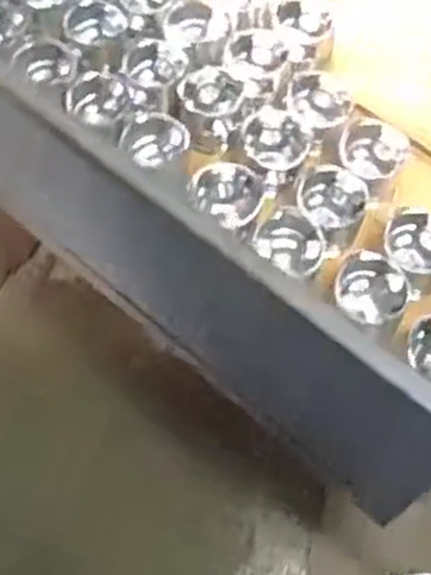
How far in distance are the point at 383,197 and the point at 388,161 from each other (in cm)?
5.6

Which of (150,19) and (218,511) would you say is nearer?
(150,19)

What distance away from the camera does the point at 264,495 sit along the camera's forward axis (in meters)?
1.344

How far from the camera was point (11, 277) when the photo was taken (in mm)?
1433

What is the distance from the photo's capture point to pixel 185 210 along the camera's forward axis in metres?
0.673

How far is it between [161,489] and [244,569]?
0.610ft

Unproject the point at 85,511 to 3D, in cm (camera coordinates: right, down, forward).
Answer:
(-21.3, 36.2, 142.5)

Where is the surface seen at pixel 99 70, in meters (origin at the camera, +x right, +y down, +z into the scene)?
(-0.163, -0.303, 1.150)

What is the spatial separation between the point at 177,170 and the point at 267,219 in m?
0.167

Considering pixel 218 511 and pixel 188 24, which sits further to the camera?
pixel 218 511

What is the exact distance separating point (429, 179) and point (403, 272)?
0.645 ft

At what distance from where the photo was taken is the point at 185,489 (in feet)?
4.595

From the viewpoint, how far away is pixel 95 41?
1.177m

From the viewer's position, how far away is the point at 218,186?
107.3 centimetres

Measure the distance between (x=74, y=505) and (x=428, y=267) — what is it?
2.399 ft

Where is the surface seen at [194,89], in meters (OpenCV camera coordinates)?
(-0.029, -0.273, 1.138)

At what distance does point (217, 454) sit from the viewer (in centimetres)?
139.5

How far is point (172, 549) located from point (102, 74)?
2.460 ft

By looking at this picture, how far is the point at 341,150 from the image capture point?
3.554 ft

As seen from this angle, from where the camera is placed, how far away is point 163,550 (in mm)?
1381
